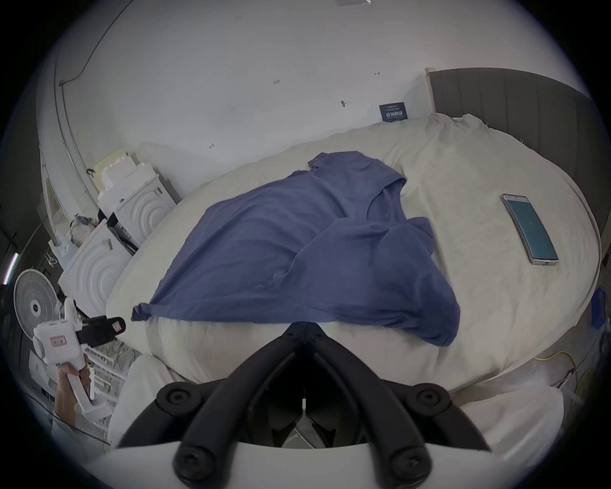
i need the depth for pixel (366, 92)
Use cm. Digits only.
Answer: 80.8
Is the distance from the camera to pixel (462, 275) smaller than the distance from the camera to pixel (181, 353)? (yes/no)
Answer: yes
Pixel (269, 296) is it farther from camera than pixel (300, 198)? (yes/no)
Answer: no
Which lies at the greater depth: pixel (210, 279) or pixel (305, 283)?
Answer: pixel (210, 279)
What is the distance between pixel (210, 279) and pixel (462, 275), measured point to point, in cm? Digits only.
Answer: 41.3
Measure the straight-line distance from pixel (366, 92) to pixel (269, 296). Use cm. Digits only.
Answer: 122.9
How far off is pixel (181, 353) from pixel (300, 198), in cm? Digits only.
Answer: 39.9
